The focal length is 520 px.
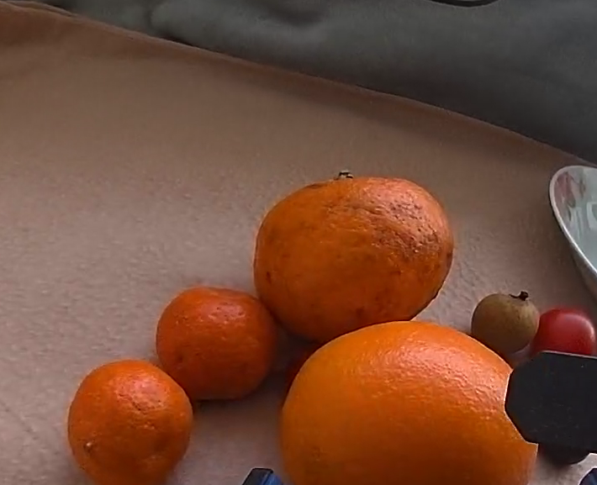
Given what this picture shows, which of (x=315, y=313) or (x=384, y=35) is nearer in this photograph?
(x=315, y=313)

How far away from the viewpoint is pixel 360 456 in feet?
0.369

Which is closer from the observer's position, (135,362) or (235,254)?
(135,362)

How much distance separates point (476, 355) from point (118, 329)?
0.405 ft

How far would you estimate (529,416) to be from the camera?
8.6 centimetres

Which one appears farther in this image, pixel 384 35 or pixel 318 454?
pixel 384 35

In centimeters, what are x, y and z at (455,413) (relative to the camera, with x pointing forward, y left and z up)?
(11.2, -3.6, -4.0)

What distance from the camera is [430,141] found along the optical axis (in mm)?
334

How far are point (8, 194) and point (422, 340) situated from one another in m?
0.196

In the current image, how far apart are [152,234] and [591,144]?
321 millimetres

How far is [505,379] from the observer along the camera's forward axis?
0.124 meters

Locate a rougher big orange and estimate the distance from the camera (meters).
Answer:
(353,258), 0.154 meters

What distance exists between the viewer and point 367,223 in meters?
0.156

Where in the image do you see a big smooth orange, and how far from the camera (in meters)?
[406, 434], 0.111 meters

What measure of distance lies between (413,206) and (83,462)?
12.6 centimetres

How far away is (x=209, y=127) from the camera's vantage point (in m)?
0.285

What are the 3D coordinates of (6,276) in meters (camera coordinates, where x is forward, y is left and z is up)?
(0.182, 0.118, -0.007)

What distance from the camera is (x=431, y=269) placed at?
0.164 meters

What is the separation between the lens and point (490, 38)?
29.8 cm

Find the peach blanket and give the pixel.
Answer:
(23, 220)
